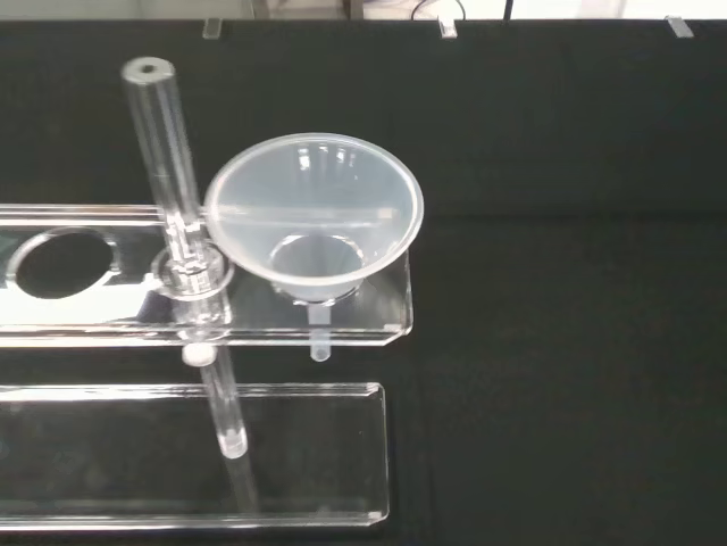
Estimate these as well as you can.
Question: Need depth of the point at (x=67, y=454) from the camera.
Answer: about 0.449 metres

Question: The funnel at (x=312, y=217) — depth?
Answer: about 0.328 metres

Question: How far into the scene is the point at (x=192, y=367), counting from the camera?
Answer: about 0.498 metres

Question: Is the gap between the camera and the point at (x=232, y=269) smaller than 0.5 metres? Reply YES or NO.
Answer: YES

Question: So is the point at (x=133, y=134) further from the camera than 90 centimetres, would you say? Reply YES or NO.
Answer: NO

